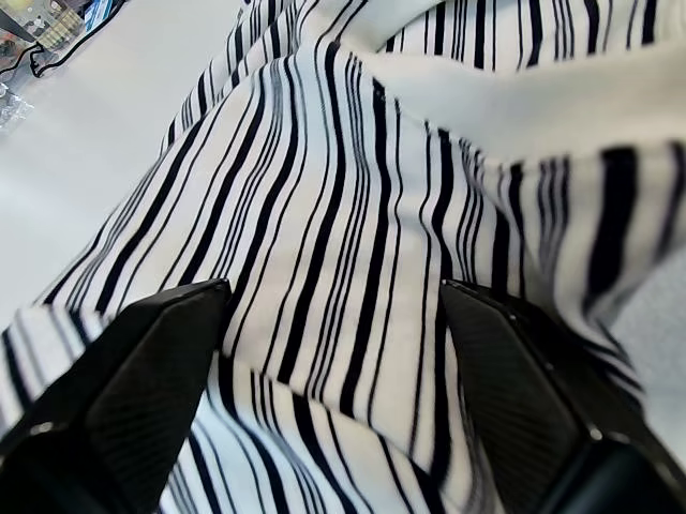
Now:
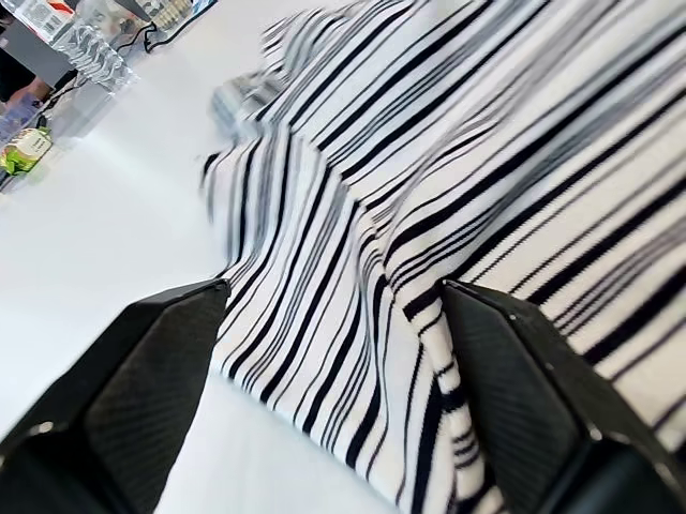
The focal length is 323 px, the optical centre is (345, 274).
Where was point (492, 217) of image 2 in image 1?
moved
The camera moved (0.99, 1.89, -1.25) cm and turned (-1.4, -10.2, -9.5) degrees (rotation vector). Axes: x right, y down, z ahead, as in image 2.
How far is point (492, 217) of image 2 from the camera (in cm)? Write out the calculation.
Match in image 1: it moved, so can't triangulate
Estimated depth ≈ 10.2 cm
